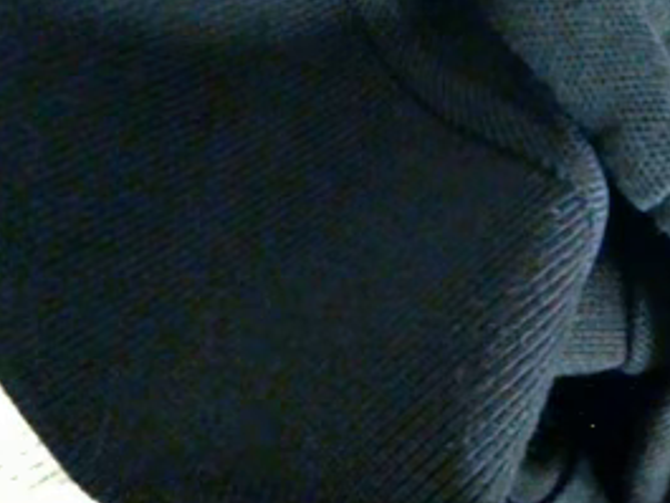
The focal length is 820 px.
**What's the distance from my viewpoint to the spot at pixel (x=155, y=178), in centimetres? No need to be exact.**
11

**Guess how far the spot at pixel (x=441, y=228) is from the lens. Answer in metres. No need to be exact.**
0.10

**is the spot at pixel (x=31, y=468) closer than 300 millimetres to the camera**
yes

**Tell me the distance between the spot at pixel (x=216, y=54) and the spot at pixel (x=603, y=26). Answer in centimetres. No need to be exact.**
5

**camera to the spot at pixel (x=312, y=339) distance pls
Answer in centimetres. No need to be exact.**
10

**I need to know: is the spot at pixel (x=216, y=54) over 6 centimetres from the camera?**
yes

